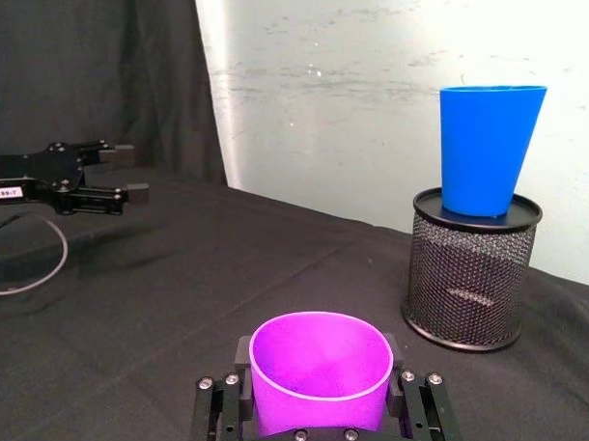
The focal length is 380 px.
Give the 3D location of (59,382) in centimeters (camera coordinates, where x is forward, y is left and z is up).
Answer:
(25.2, 16.0, -11.0)

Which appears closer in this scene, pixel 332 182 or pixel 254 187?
pixel 332 182

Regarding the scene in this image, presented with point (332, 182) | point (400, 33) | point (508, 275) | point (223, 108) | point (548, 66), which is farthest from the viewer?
point (223, 108)

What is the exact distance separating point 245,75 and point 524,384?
0.909 m

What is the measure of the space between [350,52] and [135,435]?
0.741 meters

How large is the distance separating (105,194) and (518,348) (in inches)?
13.83

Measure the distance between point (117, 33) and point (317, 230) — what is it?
0.652 metres

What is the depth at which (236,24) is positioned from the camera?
3.072 feet

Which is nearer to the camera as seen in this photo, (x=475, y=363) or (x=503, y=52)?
(x=475, y=363)

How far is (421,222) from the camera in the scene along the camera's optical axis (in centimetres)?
26.9

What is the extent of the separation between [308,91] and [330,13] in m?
0.160

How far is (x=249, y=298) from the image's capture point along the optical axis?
0.344m

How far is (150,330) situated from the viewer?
30.3 cm

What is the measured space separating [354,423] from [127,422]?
167mm

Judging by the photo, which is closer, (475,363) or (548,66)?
(475,363)

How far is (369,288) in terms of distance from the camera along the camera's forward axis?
35.6 centimetres

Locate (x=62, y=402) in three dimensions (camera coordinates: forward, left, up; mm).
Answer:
(236, 148, -116)

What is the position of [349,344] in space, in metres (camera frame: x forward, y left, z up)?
(0.158, -0.023, -0.051)

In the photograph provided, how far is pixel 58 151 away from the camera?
1.170 feet

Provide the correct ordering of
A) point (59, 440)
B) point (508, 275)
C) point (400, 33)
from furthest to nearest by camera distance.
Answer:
point (400, 33), point (508, 275), point (59, 440)

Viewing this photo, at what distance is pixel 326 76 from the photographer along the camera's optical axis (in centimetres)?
81.3

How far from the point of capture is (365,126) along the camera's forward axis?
0.787 metres

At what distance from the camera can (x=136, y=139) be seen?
0.879 meters
